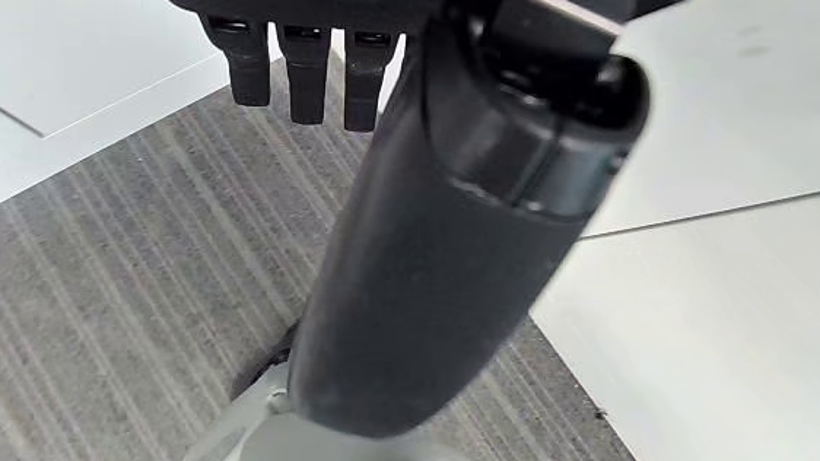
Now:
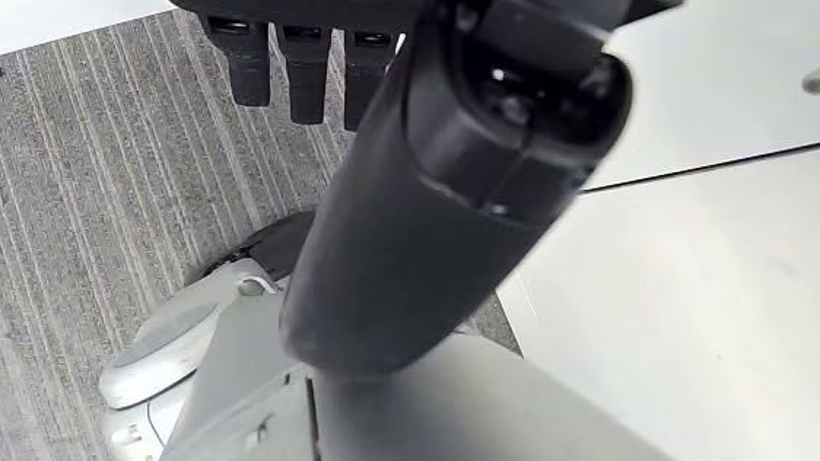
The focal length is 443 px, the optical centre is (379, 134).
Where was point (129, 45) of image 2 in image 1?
[118, 169]
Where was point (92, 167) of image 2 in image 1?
[108, 303]
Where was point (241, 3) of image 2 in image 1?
on the gripper
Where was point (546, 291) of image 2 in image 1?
[587, 315]
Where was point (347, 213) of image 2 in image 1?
on the gripper
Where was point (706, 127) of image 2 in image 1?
[731, 175]
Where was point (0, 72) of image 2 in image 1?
out of view
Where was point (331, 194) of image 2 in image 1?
on the gripper
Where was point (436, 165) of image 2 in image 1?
on the gripper
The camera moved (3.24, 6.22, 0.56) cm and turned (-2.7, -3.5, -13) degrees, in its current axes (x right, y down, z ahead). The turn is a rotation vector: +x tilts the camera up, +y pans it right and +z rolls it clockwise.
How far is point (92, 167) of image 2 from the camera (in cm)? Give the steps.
In image 1: (108, 303)
Lens distortion: small
With the camera's turn undone = (108, 303) rotated by (2.7, 3.5, 13) degrees = (120, 215)
Shift in y = 215 − 167 = 48 px
Pixels from centre = 215 − 134 = 81 px
Depth = (focal length × move down − pixels from centre × move ahead) ÷ shift = (443 × 6.22 − 81 × 0.56) ÷ 48 = (2755.46 − 45.36) ÷ 48 = 2710.1 ÷ 48 = 56.5 cm
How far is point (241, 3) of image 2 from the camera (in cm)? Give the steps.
In image 1: it moves with the camera, so can't triangulate
Depth ≈ 7.6 cm
